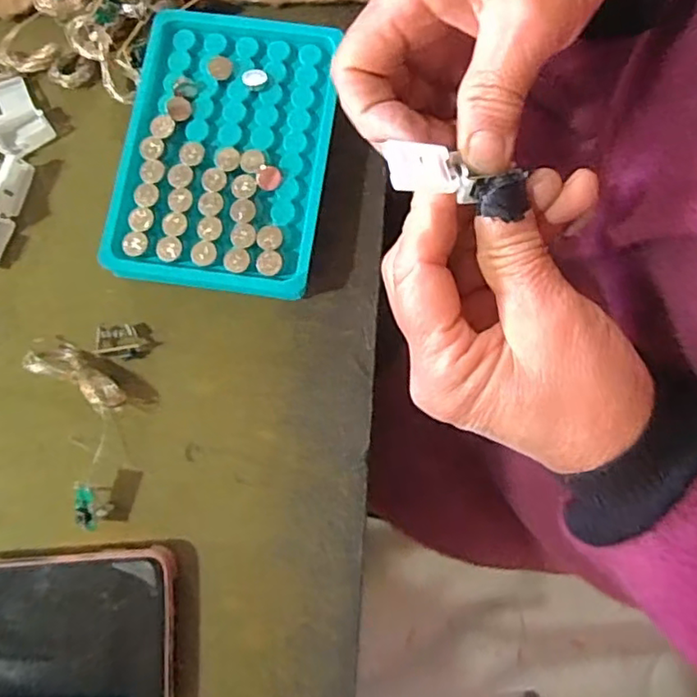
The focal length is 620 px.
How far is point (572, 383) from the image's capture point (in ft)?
0.68

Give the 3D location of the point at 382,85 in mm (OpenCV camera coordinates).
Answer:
(14, -104, 226)

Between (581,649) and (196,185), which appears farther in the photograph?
(581,649)

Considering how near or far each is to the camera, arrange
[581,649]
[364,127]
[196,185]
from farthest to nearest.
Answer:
[581,649] > [196,185] > [364,127]

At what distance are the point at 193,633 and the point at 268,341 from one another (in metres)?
0.13

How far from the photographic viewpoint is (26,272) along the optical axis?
30.8 cm

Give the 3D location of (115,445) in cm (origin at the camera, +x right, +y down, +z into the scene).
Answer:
(-10.5, 4.0, 30.1)

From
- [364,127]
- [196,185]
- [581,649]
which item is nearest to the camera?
[364,127]

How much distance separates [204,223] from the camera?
0.28 metres

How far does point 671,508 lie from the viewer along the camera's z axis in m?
0.21

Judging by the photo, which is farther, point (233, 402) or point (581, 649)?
point (581, 649)

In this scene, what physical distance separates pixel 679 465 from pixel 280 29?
0.827 ft

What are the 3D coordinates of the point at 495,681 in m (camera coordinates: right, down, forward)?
(0.215, 0.457, 0.973)

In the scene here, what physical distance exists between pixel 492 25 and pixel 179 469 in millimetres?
233

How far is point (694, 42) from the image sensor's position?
23.7 centimetres

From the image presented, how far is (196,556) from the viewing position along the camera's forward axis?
29.9 cm

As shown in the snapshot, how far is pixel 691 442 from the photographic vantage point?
0.707ft

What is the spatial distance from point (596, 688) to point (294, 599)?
0.84m

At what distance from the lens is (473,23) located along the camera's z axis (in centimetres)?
21.2

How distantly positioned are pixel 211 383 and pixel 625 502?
7.18 inches

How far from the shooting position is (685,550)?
21.4 centimetres

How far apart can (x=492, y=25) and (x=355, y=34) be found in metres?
0.05
